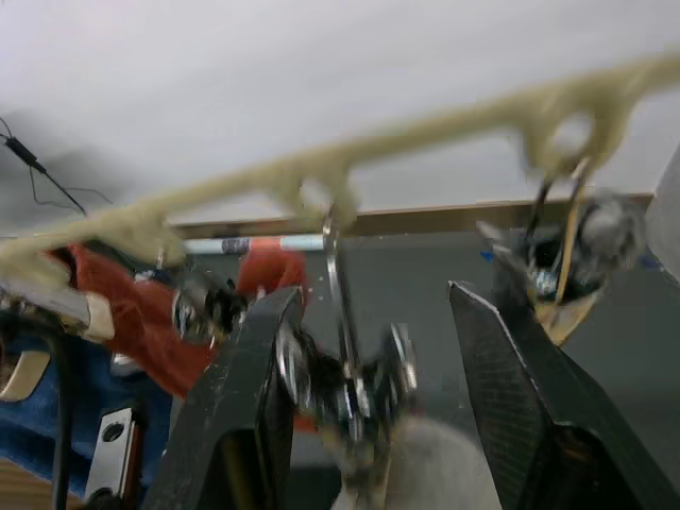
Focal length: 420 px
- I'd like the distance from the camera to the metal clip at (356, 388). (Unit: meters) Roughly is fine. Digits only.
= 0.08
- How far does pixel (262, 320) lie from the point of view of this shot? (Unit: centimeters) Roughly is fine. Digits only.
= 8
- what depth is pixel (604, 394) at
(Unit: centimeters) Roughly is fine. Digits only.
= 6
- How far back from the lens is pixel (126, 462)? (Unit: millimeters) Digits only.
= 222
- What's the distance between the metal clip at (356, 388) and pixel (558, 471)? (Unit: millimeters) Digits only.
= 38
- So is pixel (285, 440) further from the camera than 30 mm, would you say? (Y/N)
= Y
